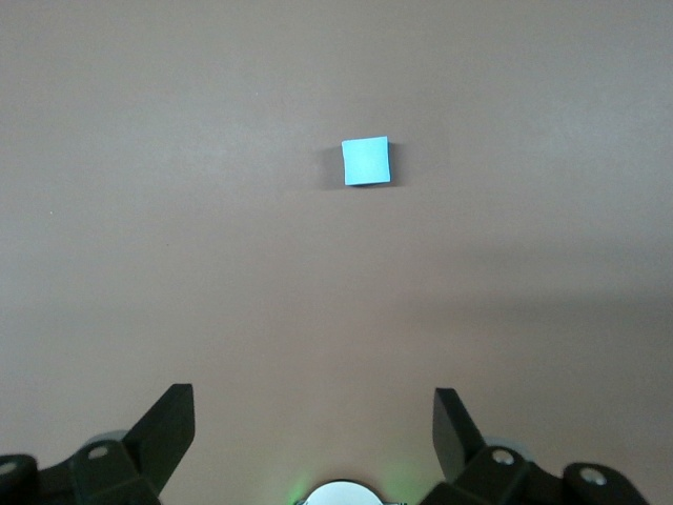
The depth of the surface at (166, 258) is 25.4in.
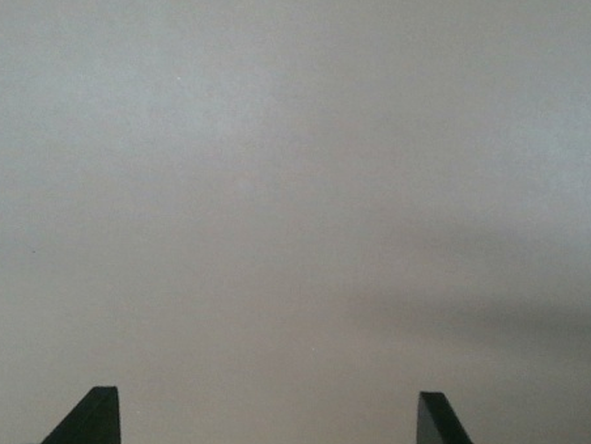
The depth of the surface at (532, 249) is 22.2in.
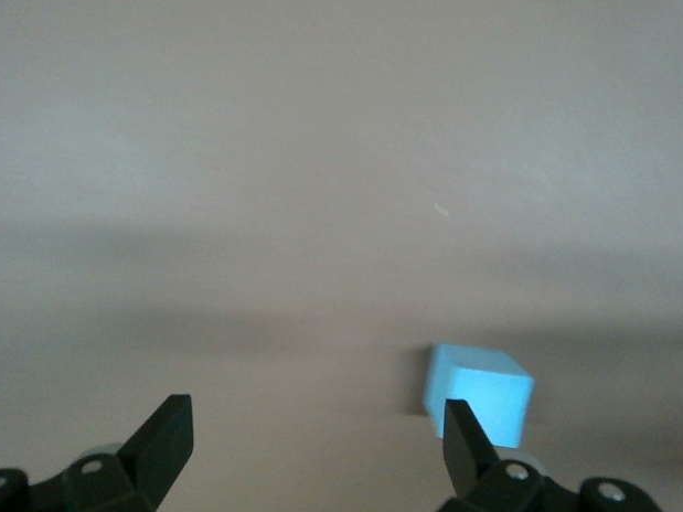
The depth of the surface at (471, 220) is 13.9in.
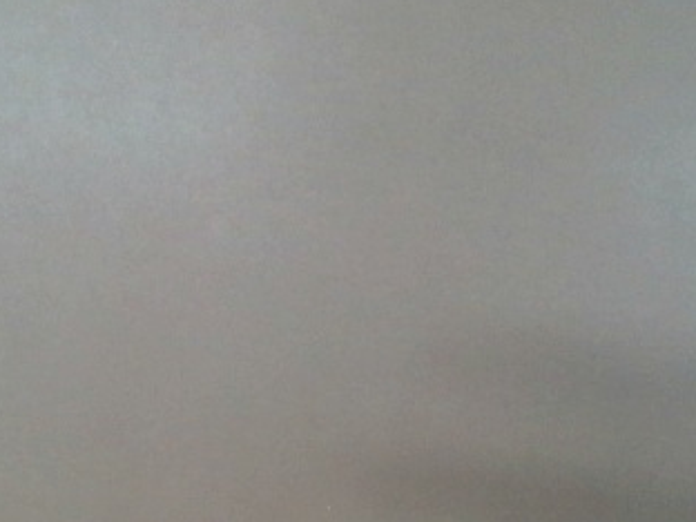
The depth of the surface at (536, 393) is 23.3in.
